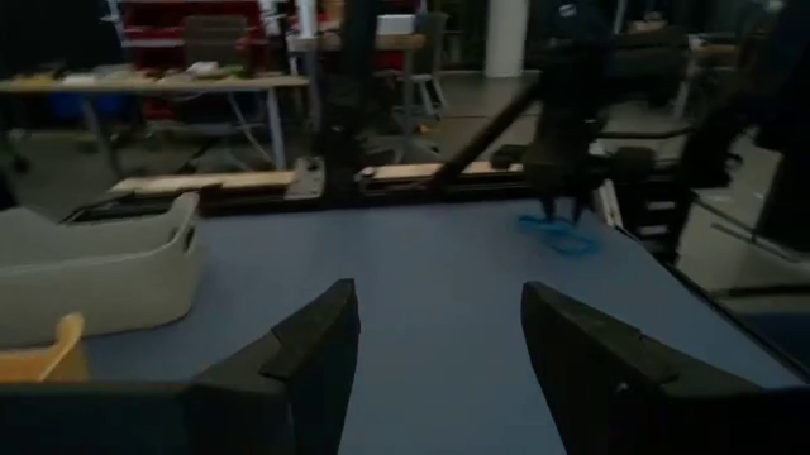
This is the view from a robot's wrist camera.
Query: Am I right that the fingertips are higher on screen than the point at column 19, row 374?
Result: Yes.
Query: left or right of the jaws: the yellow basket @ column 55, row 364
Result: Left.
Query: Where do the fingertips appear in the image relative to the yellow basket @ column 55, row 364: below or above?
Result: Above.
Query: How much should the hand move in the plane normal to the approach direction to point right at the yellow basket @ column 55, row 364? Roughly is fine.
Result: 22 centimetres to the left, 10 centimetres down.
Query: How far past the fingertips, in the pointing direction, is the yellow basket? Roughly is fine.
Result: 10 centimetres.
